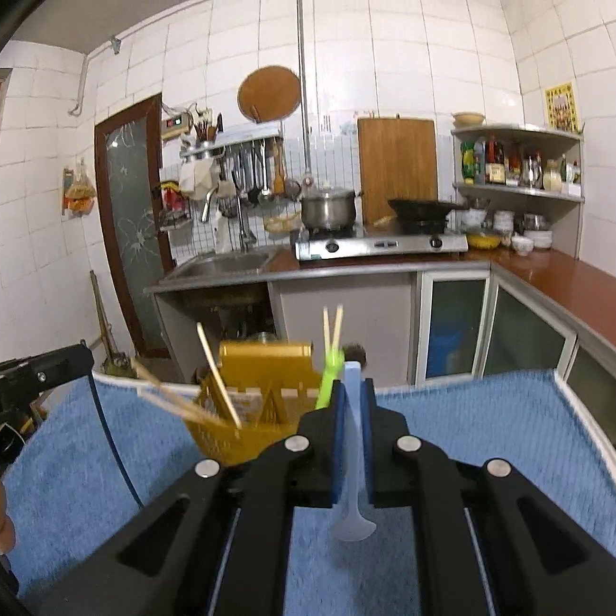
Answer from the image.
measured depth of the two-burner gas stove: 1.129 m
the pot near [330, 208] observed depth: 1.177 m
estimated width of the pot near [330, 208]: 0.236 m
